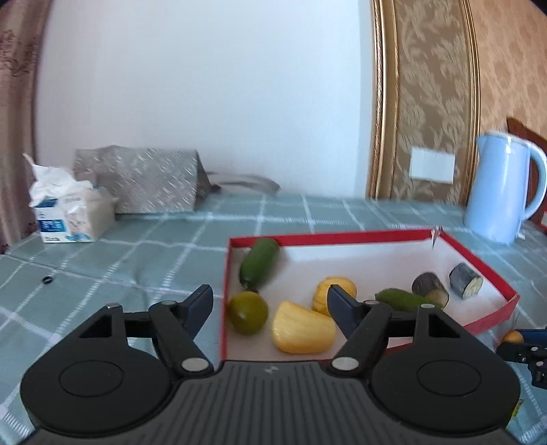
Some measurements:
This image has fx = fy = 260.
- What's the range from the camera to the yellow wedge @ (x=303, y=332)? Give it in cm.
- 18.2cm
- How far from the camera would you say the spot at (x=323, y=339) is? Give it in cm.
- 18.0cm
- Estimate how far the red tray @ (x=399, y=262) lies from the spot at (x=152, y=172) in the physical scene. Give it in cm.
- 44.7cm
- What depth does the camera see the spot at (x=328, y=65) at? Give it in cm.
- 62.9cm
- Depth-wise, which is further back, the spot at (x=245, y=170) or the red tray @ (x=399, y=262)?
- The spot at (x=245, y=170)
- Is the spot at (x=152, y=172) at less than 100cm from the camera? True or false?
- True
